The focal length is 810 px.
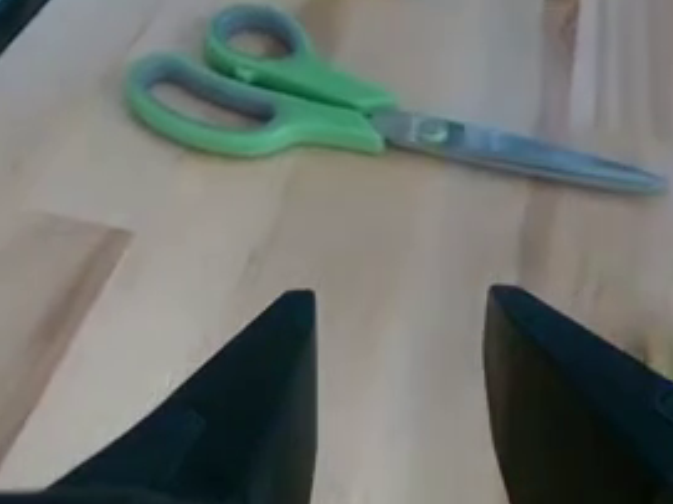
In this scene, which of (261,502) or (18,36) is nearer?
(261,502)

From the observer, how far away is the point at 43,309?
240mm

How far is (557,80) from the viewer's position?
0.309 metres

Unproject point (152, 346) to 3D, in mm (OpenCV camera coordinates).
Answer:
(-53, 27, 232)

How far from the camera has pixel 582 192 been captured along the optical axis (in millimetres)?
272

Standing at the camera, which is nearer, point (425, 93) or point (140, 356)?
point (140, 356)

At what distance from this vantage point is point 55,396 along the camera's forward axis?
222mm

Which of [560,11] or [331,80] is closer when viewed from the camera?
[331,80]

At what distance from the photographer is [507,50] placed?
0.320 meters

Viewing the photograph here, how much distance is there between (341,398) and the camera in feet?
0.730

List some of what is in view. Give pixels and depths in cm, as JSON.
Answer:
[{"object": "scissors", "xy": [356, 110], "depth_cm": 28.7}]

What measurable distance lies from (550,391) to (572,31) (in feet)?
0.925

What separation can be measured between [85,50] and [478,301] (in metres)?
0.189

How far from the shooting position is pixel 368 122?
282 mm

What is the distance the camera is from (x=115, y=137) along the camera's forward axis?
0.287 m

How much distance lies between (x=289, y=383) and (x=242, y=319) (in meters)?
0.162

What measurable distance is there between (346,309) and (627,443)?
0.580 feet

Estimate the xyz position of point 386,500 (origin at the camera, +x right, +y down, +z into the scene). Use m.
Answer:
(0.012, 0.061, 0.205)
